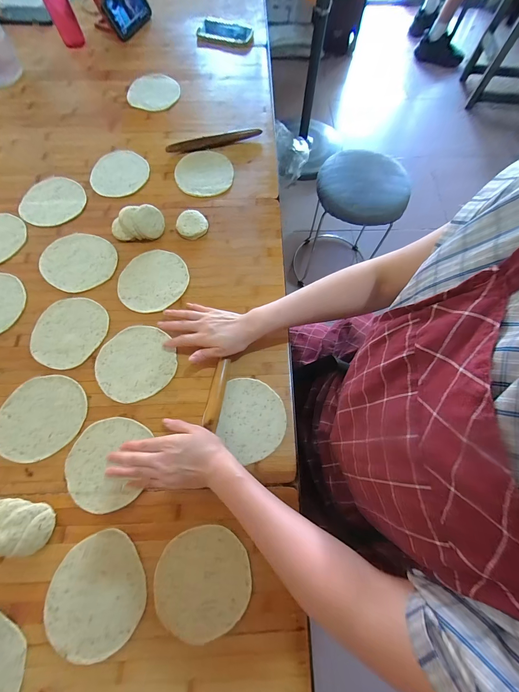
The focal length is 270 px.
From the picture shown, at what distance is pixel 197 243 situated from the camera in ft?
1.813

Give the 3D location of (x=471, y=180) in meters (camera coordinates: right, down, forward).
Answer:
(1.257, -0.979, 1.603)

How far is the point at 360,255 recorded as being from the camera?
1329 millimetres

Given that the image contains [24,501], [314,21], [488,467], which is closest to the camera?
[488,467]

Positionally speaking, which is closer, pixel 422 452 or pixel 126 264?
pixel 422 452

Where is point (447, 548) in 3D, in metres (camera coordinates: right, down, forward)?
(0.134, 0.144, 0.192)

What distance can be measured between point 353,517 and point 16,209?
2.912 feet

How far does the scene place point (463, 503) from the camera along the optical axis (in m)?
0.180

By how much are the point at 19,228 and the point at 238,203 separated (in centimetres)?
46.1

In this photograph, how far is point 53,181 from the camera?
1.987 ft

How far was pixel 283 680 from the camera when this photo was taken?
345mm

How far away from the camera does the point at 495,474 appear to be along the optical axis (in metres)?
0.159

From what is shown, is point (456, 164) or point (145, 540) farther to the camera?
point (456, 164)

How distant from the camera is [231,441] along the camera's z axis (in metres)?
0.434

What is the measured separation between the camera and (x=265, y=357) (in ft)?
1.589

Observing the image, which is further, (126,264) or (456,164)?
(456,164)

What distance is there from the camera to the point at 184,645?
35.7cm

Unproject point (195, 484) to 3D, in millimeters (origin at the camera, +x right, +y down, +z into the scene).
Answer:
(-90, 196, 382)

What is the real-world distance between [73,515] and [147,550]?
0.407 feet

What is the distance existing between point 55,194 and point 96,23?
65.5 cm

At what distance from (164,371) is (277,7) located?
2470 millimetres

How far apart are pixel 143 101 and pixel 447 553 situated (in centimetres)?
100.6

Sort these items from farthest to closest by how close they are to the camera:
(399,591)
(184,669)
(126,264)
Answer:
(126,264) > (184,669) > (399,591)
